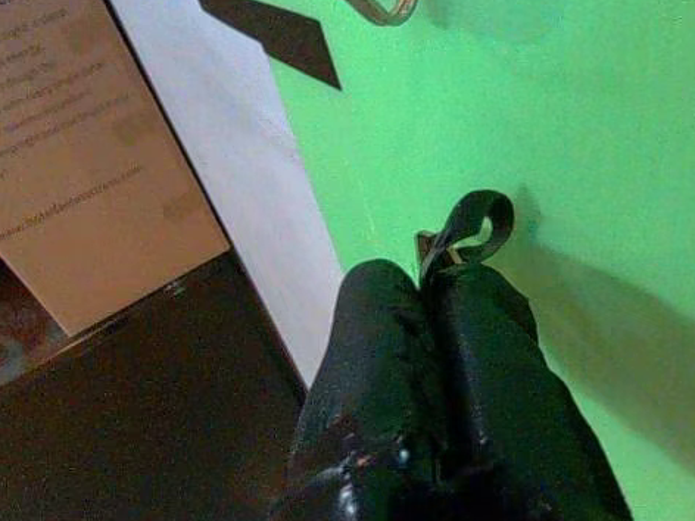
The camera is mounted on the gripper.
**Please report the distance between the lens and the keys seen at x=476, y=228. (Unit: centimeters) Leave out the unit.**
10.0

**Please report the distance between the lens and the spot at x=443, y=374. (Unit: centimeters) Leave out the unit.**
7.4

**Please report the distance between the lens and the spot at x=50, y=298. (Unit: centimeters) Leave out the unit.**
52.3

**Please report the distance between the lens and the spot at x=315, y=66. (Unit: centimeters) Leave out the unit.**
15.2

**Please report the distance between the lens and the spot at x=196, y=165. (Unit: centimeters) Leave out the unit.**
50.7

